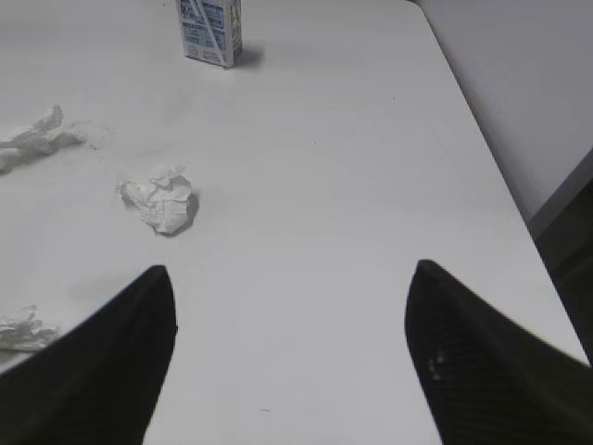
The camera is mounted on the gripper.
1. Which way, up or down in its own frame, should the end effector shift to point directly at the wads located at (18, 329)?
down
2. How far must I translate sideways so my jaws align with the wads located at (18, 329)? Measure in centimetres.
left 18.1
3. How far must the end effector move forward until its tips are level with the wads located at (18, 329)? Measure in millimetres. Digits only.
149
